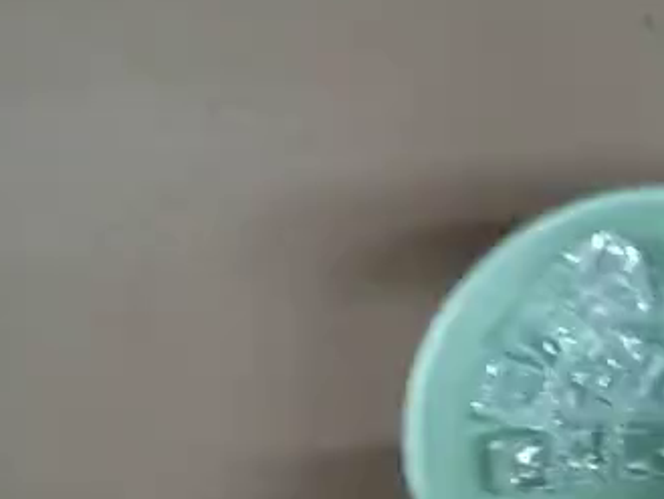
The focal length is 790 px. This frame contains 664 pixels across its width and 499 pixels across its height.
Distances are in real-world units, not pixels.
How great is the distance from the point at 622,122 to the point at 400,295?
0.272ft

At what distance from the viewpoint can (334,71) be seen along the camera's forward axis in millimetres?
232

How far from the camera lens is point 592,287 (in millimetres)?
216

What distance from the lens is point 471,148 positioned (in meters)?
0.23

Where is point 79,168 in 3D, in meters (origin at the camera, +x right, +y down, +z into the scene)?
(-0.071, -0.022, 0.240)

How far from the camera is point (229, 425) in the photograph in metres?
0.24

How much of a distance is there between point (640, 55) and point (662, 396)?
101 millimetres

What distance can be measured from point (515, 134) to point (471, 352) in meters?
0.07

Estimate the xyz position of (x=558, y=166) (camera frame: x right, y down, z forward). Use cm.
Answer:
(6.6, -2.4, 22.8)

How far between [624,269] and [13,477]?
0.643ft

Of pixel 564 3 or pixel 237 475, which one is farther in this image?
pixel 237 475

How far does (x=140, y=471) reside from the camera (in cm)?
24.7

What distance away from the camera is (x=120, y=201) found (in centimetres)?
24.0

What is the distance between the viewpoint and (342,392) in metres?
0.24

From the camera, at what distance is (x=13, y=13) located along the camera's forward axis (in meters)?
0.24

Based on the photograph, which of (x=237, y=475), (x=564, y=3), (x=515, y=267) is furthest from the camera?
(x=237, y=475)

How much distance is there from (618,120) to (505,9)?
0.04 meters

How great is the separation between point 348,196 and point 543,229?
0.207ft

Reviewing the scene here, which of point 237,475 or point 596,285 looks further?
point 237,475

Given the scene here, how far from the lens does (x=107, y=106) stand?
238 millimetres

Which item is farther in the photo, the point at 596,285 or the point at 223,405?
the point at 223,405

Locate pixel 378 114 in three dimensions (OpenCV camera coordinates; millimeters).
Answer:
(14, -38, 232)

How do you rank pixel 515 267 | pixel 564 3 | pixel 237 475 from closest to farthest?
1. pixel 515 267
2. pixel 564 3
3. pixel 237 475
